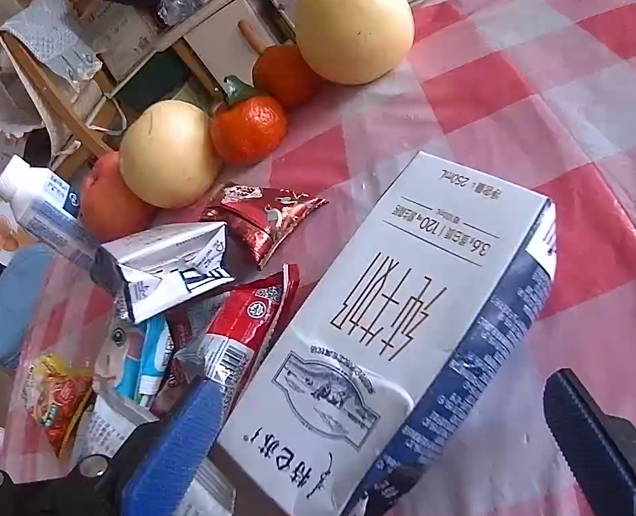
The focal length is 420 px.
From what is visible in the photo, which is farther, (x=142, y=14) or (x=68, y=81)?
(x=142, y=14)

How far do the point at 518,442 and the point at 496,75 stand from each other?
19.4cm

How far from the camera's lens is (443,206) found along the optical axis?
0.135 metres

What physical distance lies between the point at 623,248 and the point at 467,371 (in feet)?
0.252

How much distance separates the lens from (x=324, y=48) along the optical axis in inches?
9.86

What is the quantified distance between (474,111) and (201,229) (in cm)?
15.1

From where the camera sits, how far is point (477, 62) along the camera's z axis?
0.725 feet

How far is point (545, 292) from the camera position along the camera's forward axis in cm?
12.4

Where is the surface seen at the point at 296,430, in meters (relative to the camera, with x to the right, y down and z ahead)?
(-0.008, 0.054, 0.123)

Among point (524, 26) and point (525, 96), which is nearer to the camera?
point (525, 96)

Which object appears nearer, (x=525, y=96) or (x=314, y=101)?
(x=525, y=96)

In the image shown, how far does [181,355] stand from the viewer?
7.22 inches

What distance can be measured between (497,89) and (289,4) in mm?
1129

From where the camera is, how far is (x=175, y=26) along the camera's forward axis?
1.142 meters

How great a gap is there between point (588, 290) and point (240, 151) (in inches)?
9.10

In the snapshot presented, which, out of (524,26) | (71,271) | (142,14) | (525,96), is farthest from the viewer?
(142,14)

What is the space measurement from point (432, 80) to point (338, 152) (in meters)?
0.075

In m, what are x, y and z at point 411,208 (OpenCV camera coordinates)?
(0.032, -0.017, 0.141)

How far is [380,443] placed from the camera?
0.108 metres

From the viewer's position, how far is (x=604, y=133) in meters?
0.147

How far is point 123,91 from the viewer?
138.5cm

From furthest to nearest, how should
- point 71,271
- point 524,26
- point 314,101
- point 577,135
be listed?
point 71,271 → point 314,101 → point 524,26 → point 577,135

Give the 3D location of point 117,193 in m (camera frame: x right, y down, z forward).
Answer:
(-0.167, -0.052, 0.313)
